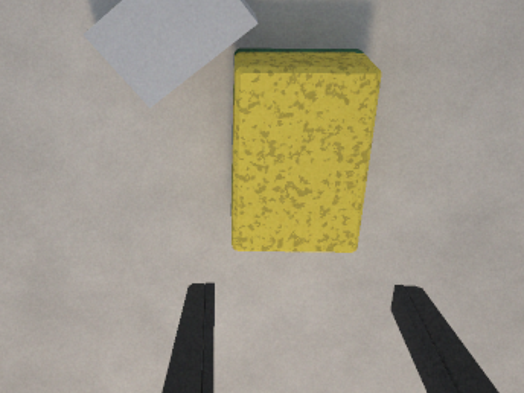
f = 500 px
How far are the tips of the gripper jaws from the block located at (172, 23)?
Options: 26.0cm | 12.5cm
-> 12.5cm
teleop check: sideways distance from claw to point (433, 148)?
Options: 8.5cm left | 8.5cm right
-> 8.5cm right
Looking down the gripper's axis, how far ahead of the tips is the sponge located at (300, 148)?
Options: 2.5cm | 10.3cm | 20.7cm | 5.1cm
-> 10.3cm
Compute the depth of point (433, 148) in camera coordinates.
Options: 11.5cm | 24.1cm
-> 24.1cm
